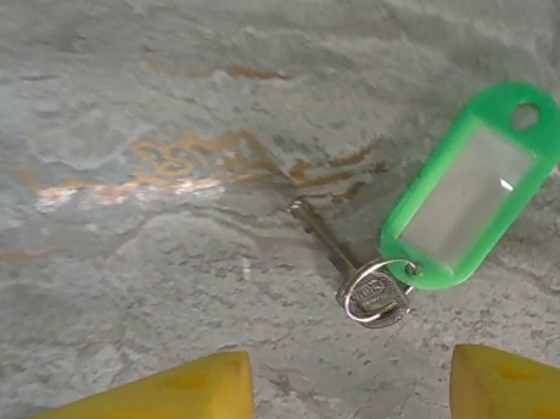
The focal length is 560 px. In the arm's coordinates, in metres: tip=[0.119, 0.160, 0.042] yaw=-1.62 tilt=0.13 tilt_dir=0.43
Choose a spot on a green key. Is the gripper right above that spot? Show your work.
Green key: at (503, 148)
Going straight down, the gripper lands at: (359, 277)
Offset right in the picture ≈ 0.029 m
Offset up in the picture ≈ 0.030 m
Picture right, in the arm's axes = (cos(yaw), sin(yaw)) = (cos(-1.62), sin(-1.62)) = (-0.049, -0.999)
Picture up, in the arm's axes = (-sin(yaw), cos(yaw)) = (0.999, -0.049)
Move = offset right × picture right + offset up × picture up = 0.029 × (-0.049, -0.999) + 0.030 × (0.999, -0.049) = (0.029, -0.030) m
New position = tip + move = (0.119, 0.160) + (0.029, -0.030) = (0.148, 0.130) m
Length of the move = √(0.029² + (-0.030)²) = 0.042 m
Lined up (within 0.02 m)? 0.042 ≥ 0.02, so no
